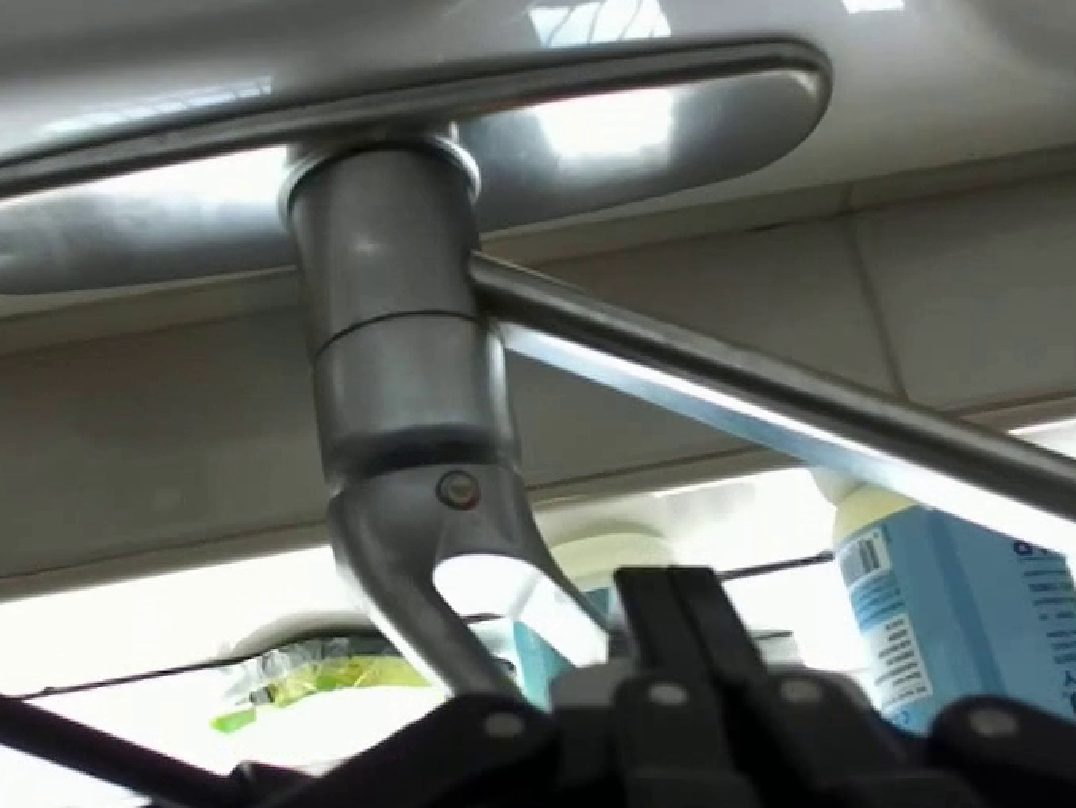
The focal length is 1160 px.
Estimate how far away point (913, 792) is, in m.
0.101
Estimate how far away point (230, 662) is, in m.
0.439
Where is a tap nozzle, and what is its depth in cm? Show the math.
Location: (945, 453)
Edge pixels: (948, 511), (977, 425)
Span in the image = sqrt((977 - 948)^2 + (511 - 425)^2) = 91 px
Real span: about 2.0 cm
Distance from the camera = focal length * real span / span in the image = 1160 * 2.0 / 91 = 25.5 cm
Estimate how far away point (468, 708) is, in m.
0.120
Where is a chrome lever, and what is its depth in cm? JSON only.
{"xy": [388, 532], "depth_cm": 25.8}
